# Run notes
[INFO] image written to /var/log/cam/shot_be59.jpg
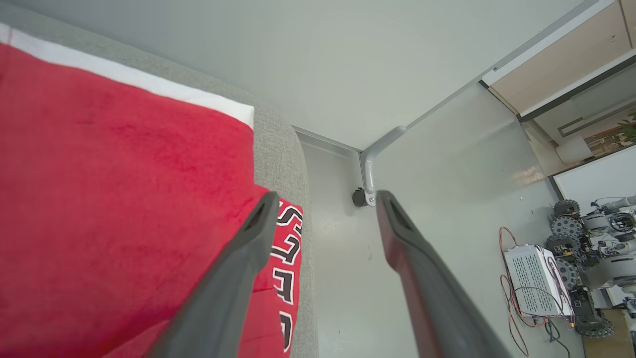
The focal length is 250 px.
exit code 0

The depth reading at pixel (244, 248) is 0.078 metres.
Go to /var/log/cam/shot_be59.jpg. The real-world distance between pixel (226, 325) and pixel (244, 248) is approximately 0.023 metres.
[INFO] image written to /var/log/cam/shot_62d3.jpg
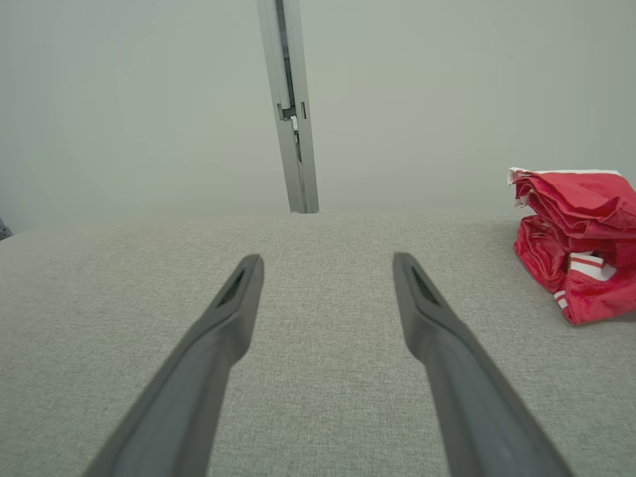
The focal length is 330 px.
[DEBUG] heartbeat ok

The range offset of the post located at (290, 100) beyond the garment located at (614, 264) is 0.457 metres.
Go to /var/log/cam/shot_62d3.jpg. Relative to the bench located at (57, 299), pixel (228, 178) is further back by 0.474 metres.
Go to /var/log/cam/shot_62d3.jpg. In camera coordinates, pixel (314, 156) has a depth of 0.770 metres.
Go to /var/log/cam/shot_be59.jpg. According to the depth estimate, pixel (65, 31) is 0.200 metres from the camera.
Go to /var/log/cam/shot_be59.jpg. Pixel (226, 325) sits 0.060 metres from the camera.
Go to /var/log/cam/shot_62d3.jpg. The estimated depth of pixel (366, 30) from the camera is 0.628 metres.
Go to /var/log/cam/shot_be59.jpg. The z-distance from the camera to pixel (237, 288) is 0.068 metres.
